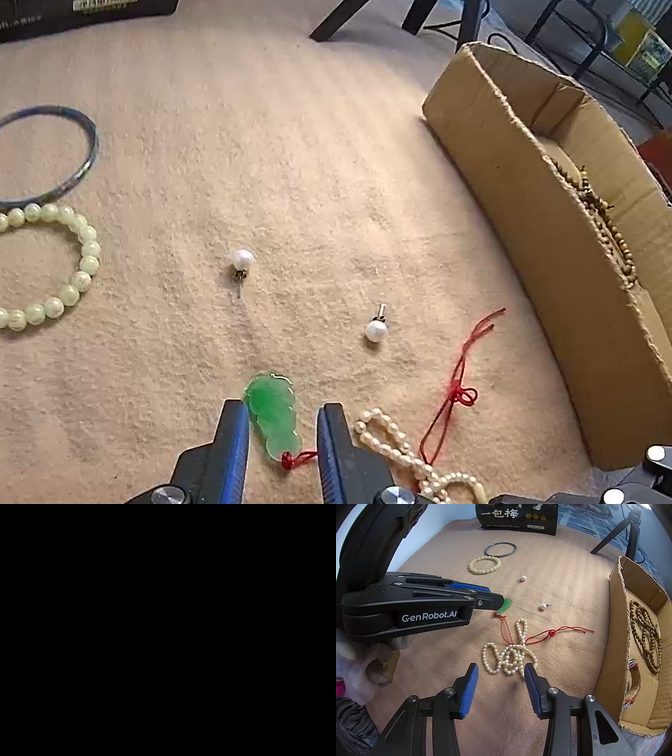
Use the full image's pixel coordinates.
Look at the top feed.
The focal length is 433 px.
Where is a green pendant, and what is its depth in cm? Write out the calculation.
Location: (272, 414)
Edge pixels: (262, 375), (286, 451)
Size in the image = sqrt((286 - 262)^2 + (451 - 375)^2) = 80 px
Actual size ≈ 2.9 cm
Depth = focal length * actual size / size in the image = 433 * 2.9 / 80 = 15.7 cm
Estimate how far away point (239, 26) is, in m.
0.266
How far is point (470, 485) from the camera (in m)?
0.153
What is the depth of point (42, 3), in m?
0.197
